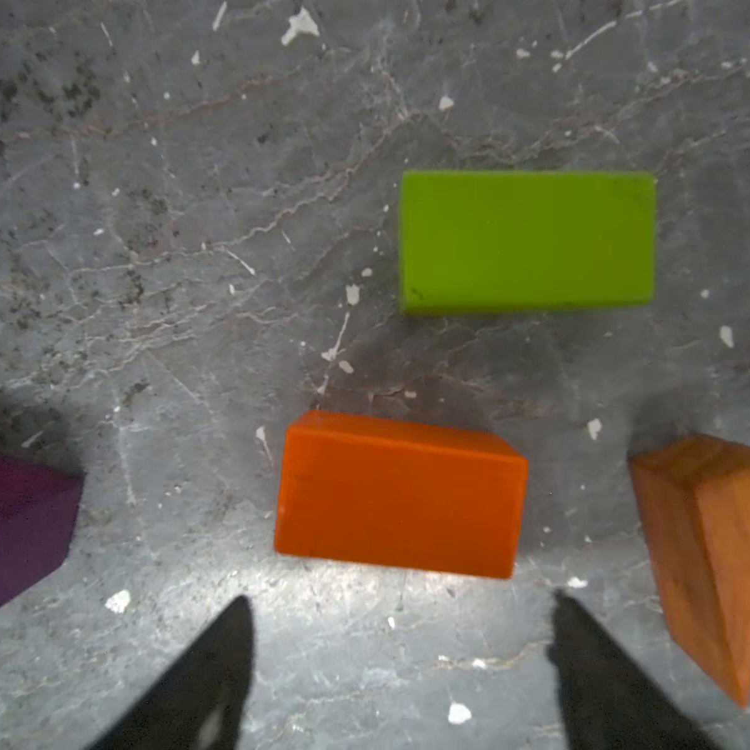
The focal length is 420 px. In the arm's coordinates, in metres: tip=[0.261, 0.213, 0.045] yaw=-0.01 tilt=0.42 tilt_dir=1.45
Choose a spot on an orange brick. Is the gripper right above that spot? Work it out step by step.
Orange brick: pixel (397, 494)
Going straight down, the gripper lands at: (408, 543)
Error right in the picture ≈ -0.003 m
Error up in the picture ≈ 0.024 m
Picture right, in the arm's axes = (cos(yaw), sin(yaw)) = (cos(-0.01), sin(-0.01)) = (1.000, -0.010)
Picture up, in the arm's axes = (-sin(yaw), cos(yaw)) = (0.010, 1.000)
Move = error right × picture right + error up × picture up = -0.003 × (1.000, -0.010) + 0.024 × (0.010, 1.000) = (-0.003, 0.024) m
New position = tip + move = (0.261, 0.213) + (-0.003, 0.024) = (0.258, 0.237) m
Distance to move = √((-0.003)² + 0.024²) = 0.024 m
Lined up (within 0.02 m)? 0.024 ≥ 0.02, so no
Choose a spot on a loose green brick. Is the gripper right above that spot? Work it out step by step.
Loose green brick: pixel (527, 241)
Going straight down, the gripper lands at: (408, 543)
Error right in the picture ≈ 0.027 m
Error up in the picture ≈ 0.080 m
Picture right, in the arm's axes = (cos(yaw), sin(yaw)) = (cos(-0.01), sin(-0.01)) = (1.000, -0.010)
Picture up, in the arm's axes = (-sin(yaw), cos(yaw)) = (0.010, 1.000)
Move = error right × picture right + error up × picture up = 0.027 × (1.000, -0.010) + 0.080 × (0.010, 1.000) = (0.028, 0.080) m
New position = tip + move = (0.261, 0.213) + (0.028, 0.080) = (0.289, 0.293) m
Distance to move = √(0.028² + 0.080²) = 0.085 m
Lined up (within 0.02 m)? 0.085 ≥ 0.02, so no
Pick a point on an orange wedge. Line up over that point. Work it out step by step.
Orange wedge: pixel (710, 552)
Going straight down, the gripper lands at: (408, 543)
Error right in the picture ≈ 0.078 m
Error up in the picture ≈ 0.008 m (measured in the arm's xy plane; from this camera angle, the point appears below the landing spot)
Picture right, in the arm's axes = (cos(yaw), sin(yaw)) = (cos(-0.01), sin(-0.01)) = (1.000, -0.010)
Picture up, in the arm's axes = (-sin(yaw), cos(yaw)) = (0.010, 1.000)
Move = error right × picture right + error up × picture up = 0.078 × (1.000, -0.010) + 0.008 × (0.010, 1.000) = (0.078, 0.007) m
New position = tip + move = (0.261, 0.213) + (0.078, 0.007) = (0.339, 0.220) m
Distance to move = √(0.078² + 0.007²) = 0.078 m
Lined up before the move (within 0.02 m)? 0.078 ≥ 0.02, so no
